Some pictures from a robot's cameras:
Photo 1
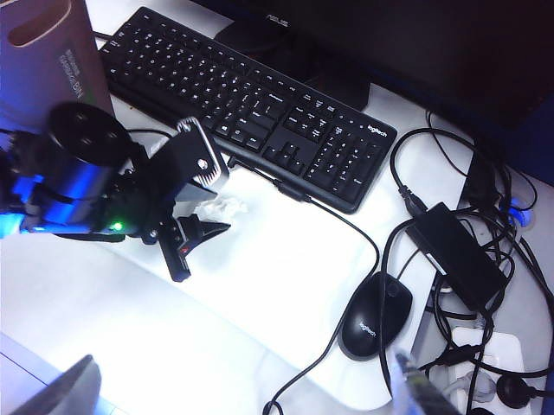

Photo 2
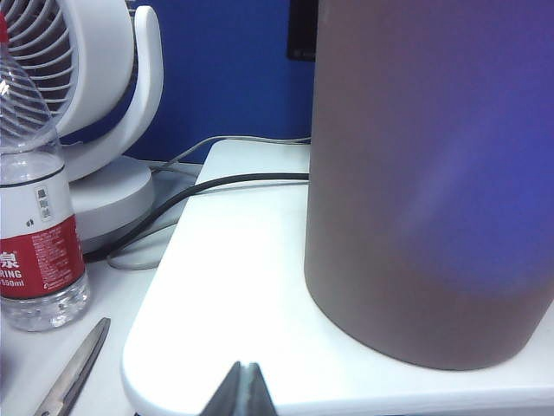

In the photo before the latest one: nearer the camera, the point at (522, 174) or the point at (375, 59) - The point at (375, 59).
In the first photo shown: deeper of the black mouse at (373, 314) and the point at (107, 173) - The black mouse at (373, 314).
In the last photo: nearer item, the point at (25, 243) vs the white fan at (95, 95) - The point at (25, 243).
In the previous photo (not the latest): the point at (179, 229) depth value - 38 cm.
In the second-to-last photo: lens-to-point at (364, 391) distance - 43 cm.
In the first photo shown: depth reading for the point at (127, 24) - 61 cm.
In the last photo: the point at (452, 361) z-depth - 24 cm.
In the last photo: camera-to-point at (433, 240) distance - 20 cm.
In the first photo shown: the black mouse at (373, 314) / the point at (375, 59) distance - 29 cm.
